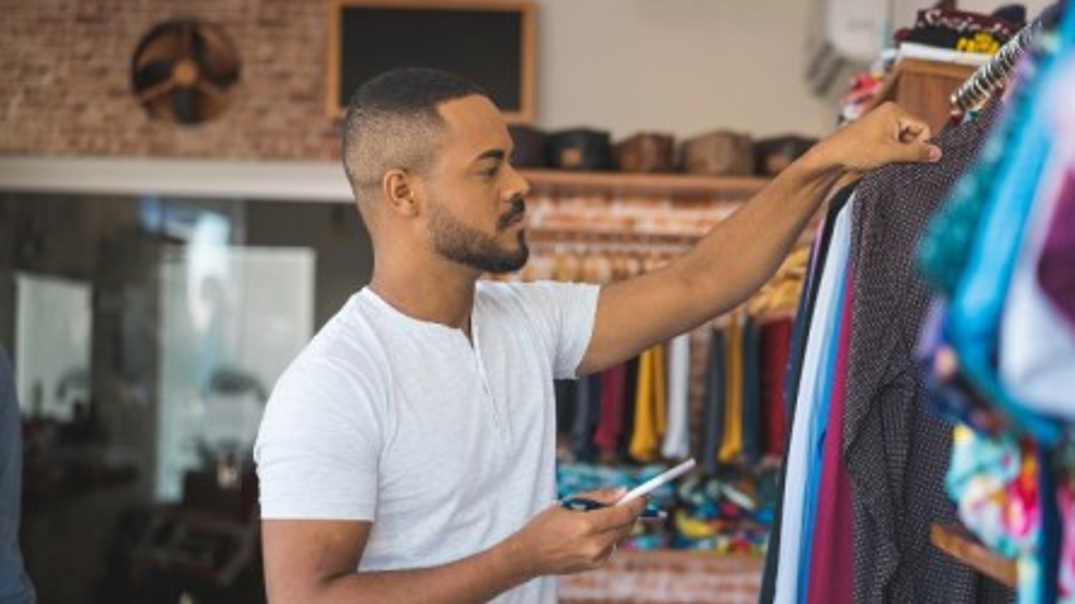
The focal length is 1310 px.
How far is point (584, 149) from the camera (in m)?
4.863
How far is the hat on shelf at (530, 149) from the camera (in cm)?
483.6
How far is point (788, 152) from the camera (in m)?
4.879
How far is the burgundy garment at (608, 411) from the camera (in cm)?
466.0
